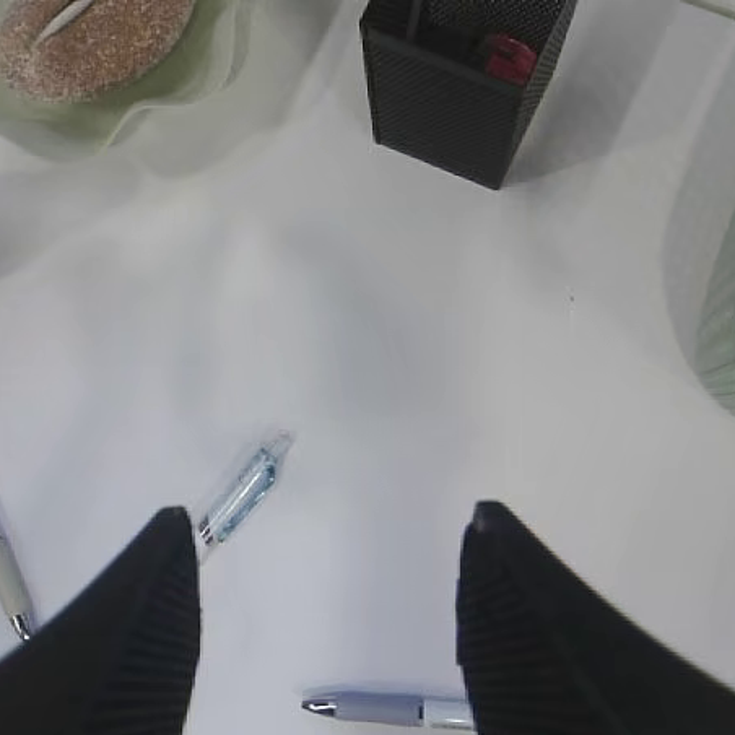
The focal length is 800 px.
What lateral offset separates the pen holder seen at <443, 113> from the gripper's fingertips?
Right: 0.058 m.

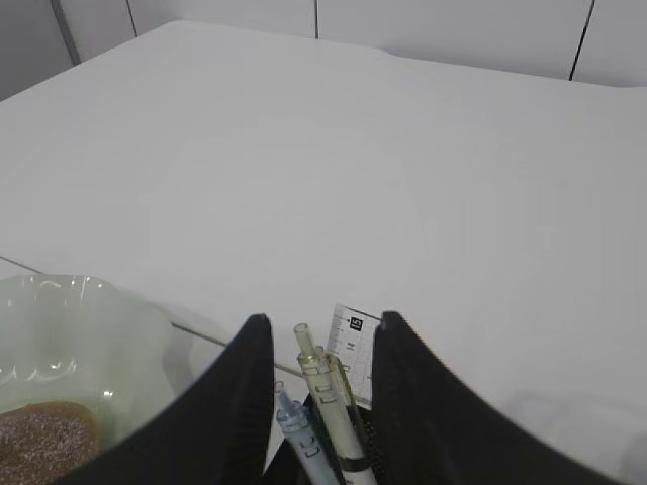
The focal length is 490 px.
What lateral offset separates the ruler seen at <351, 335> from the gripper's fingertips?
Right: 0.013 m.

